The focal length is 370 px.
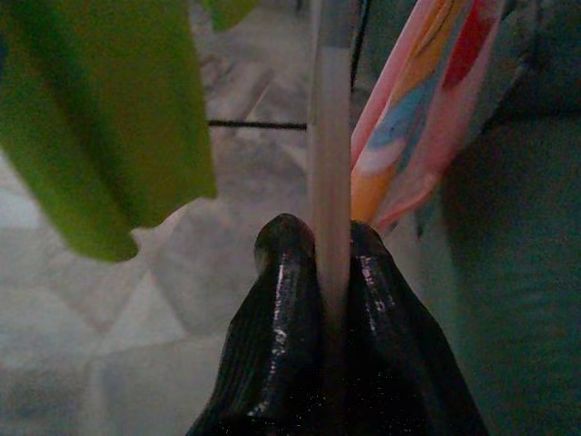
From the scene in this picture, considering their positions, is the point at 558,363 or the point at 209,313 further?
the point at 209,313

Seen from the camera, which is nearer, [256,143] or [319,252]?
[319,252]

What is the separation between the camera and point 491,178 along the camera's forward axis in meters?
0.515

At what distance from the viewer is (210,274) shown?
788mm

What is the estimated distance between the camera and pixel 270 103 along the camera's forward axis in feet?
3.441

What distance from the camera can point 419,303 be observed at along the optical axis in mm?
65

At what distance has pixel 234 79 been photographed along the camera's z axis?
107.8 centimetres

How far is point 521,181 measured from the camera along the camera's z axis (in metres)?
0.470

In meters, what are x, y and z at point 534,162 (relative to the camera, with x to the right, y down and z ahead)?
(0.308, -0.065, 0.461)

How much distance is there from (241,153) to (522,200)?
2.164 feet

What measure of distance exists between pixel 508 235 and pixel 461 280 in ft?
0.379

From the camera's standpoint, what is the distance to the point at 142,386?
2.160 ft

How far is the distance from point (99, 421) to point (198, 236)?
0.384m

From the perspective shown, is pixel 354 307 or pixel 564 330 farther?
pixel 564 330

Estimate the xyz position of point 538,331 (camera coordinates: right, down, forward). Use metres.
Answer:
(0.278, 0.132, 0.408)

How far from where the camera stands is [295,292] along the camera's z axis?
0.210 feet

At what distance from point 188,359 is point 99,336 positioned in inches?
6.86
